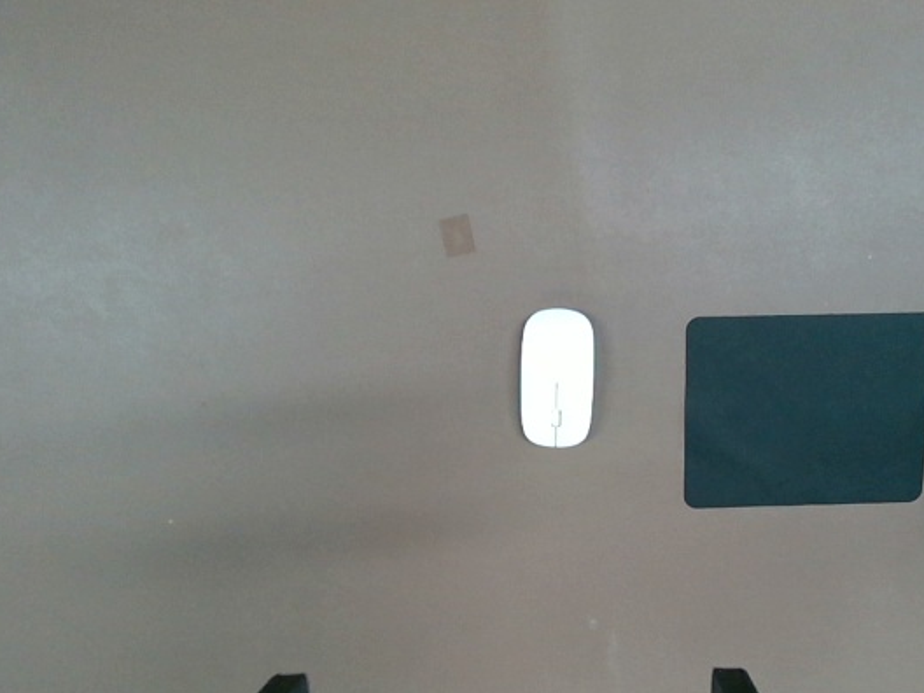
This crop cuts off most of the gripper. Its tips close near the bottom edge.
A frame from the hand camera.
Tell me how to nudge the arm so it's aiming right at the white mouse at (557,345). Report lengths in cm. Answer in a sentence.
Slide 1.0 centimeters right and 9.4 centimeters up.

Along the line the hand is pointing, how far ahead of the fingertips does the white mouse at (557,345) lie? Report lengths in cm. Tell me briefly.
Roughly 38.3 centimeters ahead of the tips.

